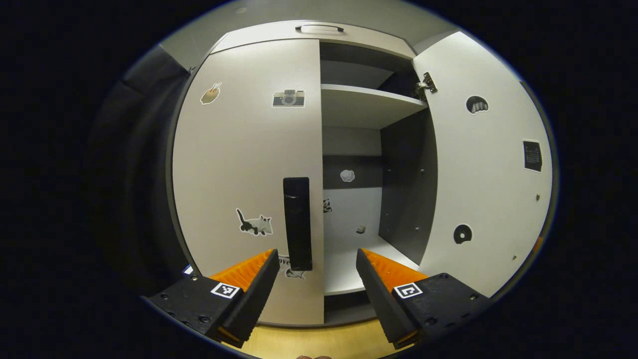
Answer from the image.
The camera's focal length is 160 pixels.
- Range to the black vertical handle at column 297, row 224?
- 18.0 cm
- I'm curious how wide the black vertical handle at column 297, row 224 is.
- 2.9 cm
